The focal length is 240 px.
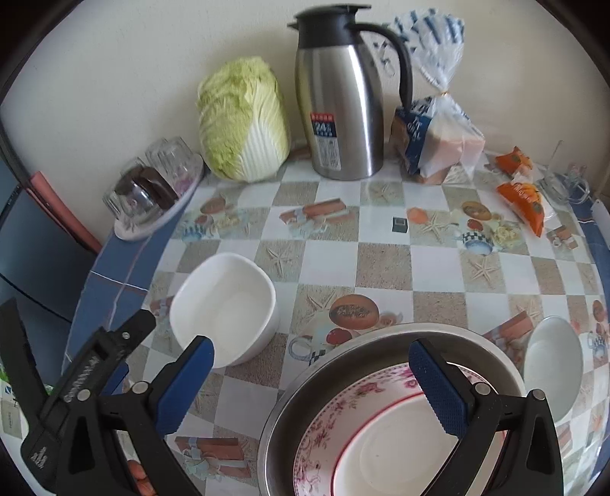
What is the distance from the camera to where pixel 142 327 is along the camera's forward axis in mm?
135

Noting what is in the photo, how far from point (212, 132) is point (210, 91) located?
0.06m

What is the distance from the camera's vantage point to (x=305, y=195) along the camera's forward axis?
35.0cm

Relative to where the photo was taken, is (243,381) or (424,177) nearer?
(243,381)

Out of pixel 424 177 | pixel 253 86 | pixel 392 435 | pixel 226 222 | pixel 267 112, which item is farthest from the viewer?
pixel 226 222

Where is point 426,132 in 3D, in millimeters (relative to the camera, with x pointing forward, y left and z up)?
(245, -156, 182)

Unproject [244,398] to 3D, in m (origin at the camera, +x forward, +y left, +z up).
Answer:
(0.219, 0.070, -0.140)

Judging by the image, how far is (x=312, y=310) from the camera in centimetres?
25.8

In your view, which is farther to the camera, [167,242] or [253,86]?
[167,242]

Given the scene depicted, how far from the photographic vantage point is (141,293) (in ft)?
1.04

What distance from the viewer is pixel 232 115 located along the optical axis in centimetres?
25.3

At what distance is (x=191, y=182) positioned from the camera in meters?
0.42

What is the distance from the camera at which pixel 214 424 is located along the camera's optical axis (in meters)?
0.21

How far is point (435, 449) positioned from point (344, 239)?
26.2 cm

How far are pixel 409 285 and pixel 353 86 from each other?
0.26 metres

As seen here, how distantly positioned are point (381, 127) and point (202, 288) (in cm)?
33.7

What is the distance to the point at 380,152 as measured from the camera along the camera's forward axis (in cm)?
33.4

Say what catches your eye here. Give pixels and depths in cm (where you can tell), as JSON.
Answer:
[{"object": "cabbage", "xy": [244, 118], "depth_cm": 26.1}, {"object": "red-rimmed plate", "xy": [397, 450], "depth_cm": 14.9}, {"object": "flowered plate", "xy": [328, 420], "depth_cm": 15.3}, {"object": "metal basin", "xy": [290, 401], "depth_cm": 15.6}, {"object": "small white bowl", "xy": [553, 366]}]
